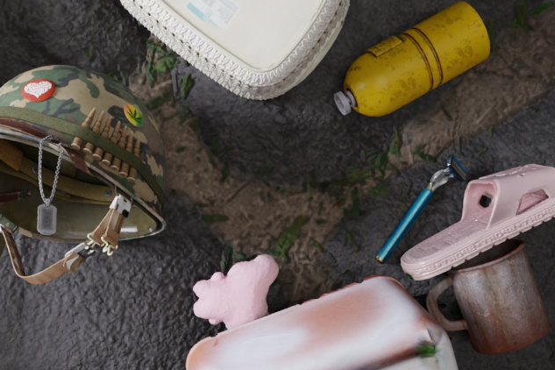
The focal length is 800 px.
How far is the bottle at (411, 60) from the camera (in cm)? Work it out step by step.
Opposite edges: (335, 105), (484, 25)
True span ≈ 18.2 cm
Apparent span = sqrt((484 - 335)^2 + (105 - 25)^2) = 169 px
Distance = focal length * true span / apparent span = 800 * 18.2 / 169 = 86.2 cm
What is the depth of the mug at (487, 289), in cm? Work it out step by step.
Opposite edges: (429, 314), (530, 267)
True span ≈ 12.5 cm
Apparent span = sqrt((530 - 429)^2 + (314 - 267)^2) = 111 px
Distance = focal length * true span / apparent span = 800 * 12.5 / 111 = 90.1 cm
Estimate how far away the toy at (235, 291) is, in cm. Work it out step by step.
Opposite edges: (193, 309), (278, 273)
True span ≈ 10.1 cm
Apparent span = sqrt((278 - 193)^2 + (309 - 273)^2) = 92 px
Distance = focal length * true span / apparent span = 800 * 10.1 / 92 = 87.8 cm
